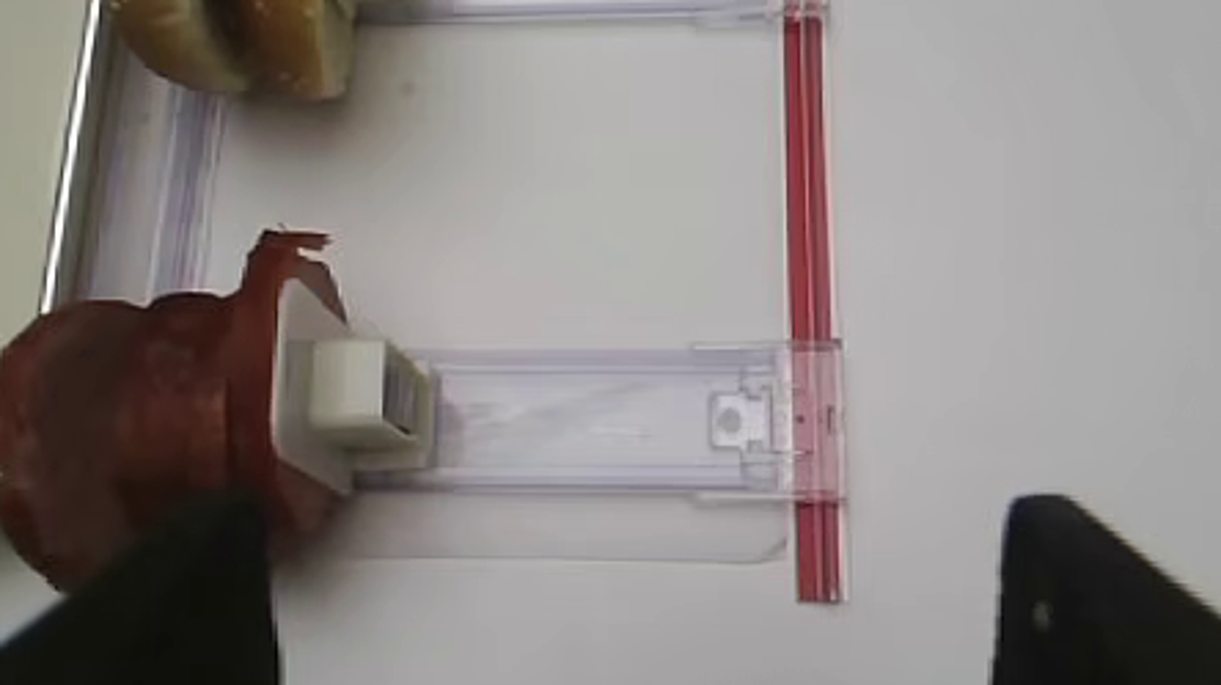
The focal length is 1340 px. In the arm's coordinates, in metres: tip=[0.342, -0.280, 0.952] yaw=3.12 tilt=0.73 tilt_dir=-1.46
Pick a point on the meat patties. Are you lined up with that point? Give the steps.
Meat patties: pixel (119, 433)
Spot straight below the gripper: (733, 666)
Gap right in the picture ≈ -0.124 m
Gap up in the picture ≈ 0.044 m
Picture right, in the arm's axes = (cos(yaw), sin(yaw)) = (cos(3.12), sin(3.12)) = (-1.000, 0.022)
Picture up, in the arm's axes = (-sin(yaw), cos(yaw)) = (-0.022, -1.000)
Move = gap right × picture right + gap up × picture up = -0.124 × (-1.000, 0.022) + 0.044 × (-0.022, -1.000) = (0.123, -0.047) m
Target = tip + move = (0.342, -0.280) + (0.123, -0.047) = (0.465, -0.327) m
Distance to move = √(0.123² + (-0.047)²) = 0.132 m
Lined up (within 0.02 m)? 0.132 ≥ 0.02, so no
